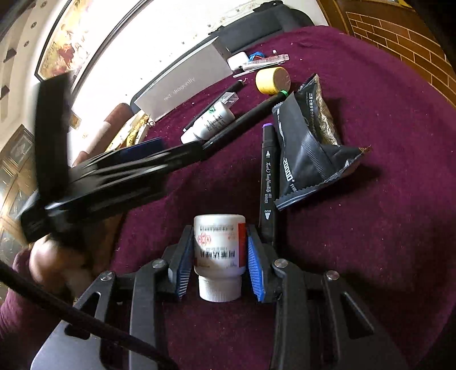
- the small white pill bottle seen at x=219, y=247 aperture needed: 3 centimeters.
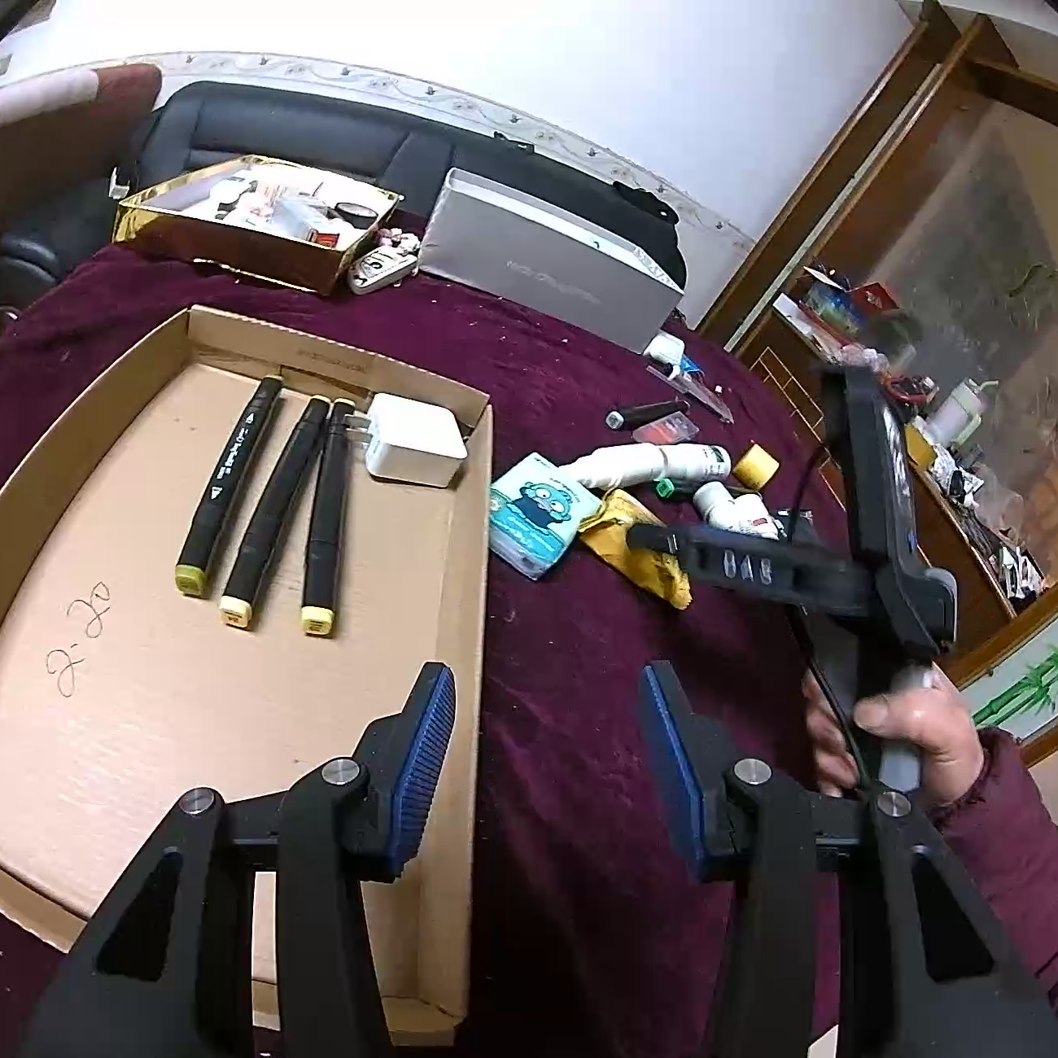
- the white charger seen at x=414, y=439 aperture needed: 5 centimeters.
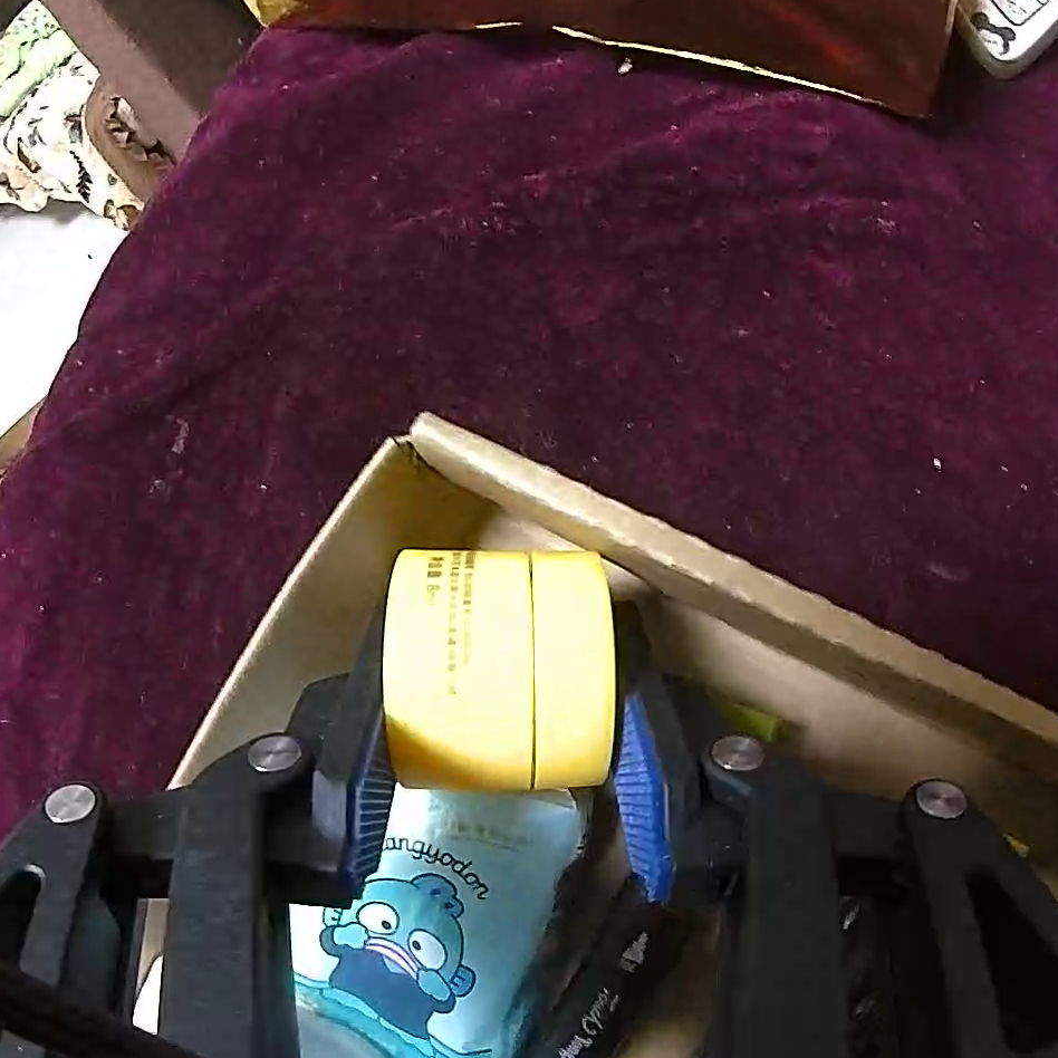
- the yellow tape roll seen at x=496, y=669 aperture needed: 3 centimeters.
